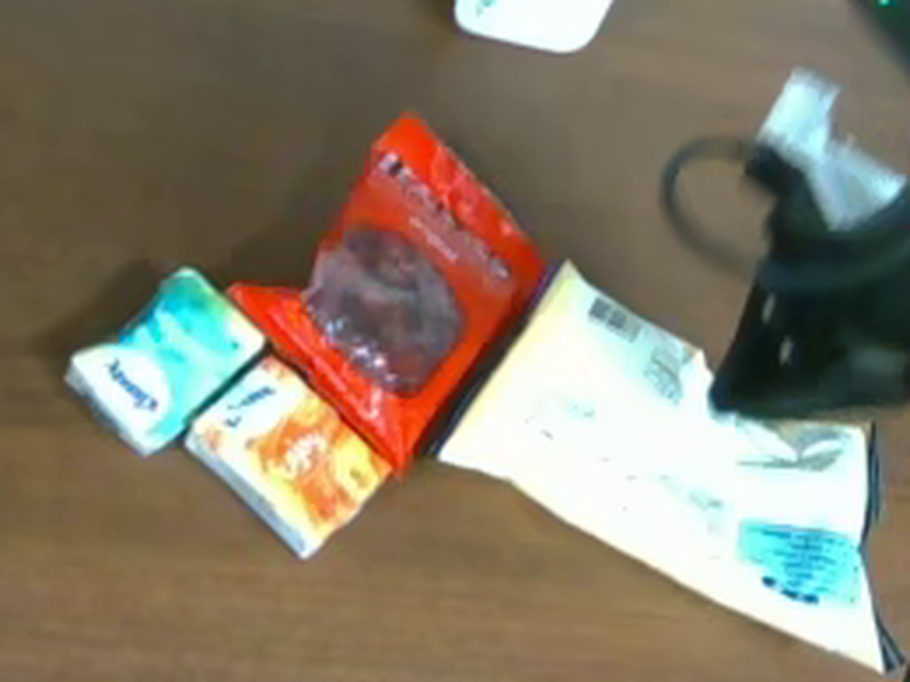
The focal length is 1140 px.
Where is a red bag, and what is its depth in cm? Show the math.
Position in the image: (425, 267)
Edges: (334, 224), (474, 360)
Span in the image = sqrt((474 - 334)^2 + (360 - 224)^2) = 195 px
Actual span: about 9.3 cm
Depth = focal length * actual span / span in the image = 1140 * 9.3 / 195 = 54.4 cm
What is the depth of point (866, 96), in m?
0.759
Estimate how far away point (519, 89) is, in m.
0.673
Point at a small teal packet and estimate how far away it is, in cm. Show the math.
Position in the image: (190, 341)
Edges: (104, 418), (225, 297)
Span in the image = sqrt((225 - 104)^2 + (418 - 297)^2) = 171 px
Actual span: about 7.5 cm
Depth = focal length * actual span / span in the image = 1140 * 7.5 / 171 = 50.0 cm
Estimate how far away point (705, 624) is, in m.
0.527
